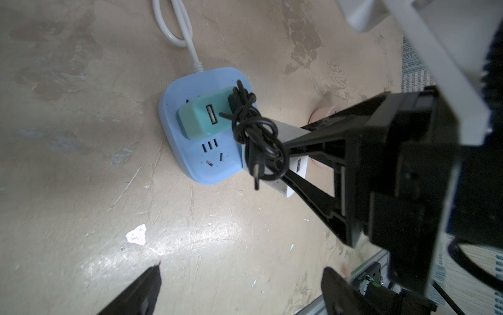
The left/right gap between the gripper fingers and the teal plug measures 3.2 cm to the left.
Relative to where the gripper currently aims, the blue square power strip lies 3.4 cm to the left and 0.7 cm up.
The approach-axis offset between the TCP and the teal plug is 6.9 cm.
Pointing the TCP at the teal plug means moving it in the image up.
